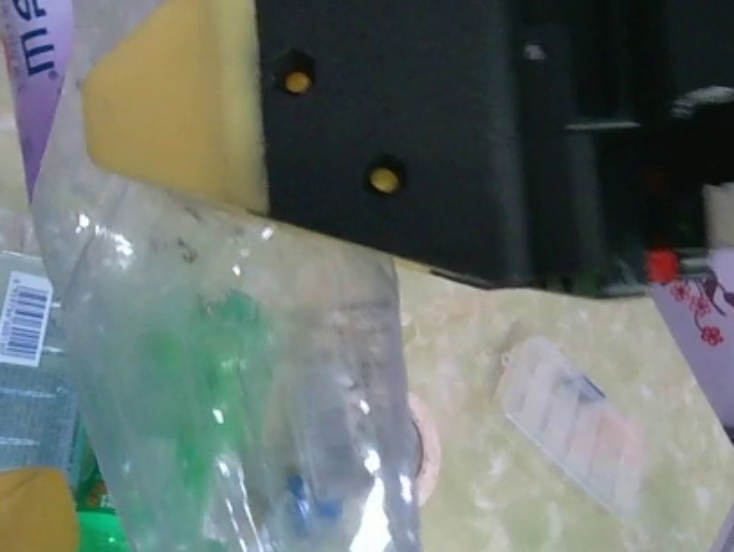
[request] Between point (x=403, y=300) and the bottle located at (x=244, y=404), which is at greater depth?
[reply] point (x=403, y=300)
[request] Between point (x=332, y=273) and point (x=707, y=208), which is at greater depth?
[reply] point (x=332, y=273)
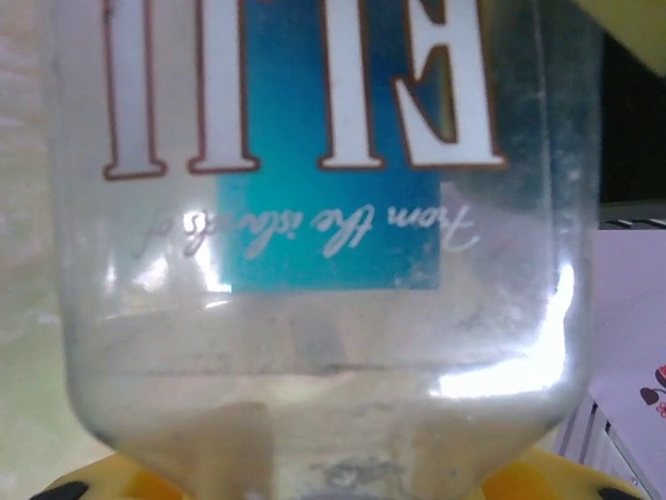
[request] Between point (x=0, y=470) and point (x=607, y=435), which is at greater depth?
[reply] point (x=607, y=435)
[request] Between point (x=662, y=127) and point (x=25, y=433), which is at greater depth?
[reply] point (x=25, y=433)
